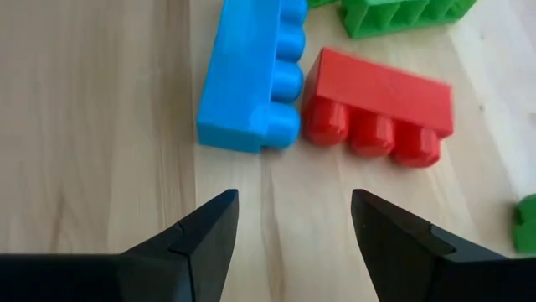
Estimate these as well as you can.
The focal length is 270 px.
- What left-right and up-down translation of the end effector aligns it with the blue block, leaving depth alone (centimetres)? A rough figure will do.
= left by 2, then up by 4
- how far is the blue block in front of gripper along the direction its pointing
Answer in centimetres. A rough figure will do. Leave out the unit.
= 7
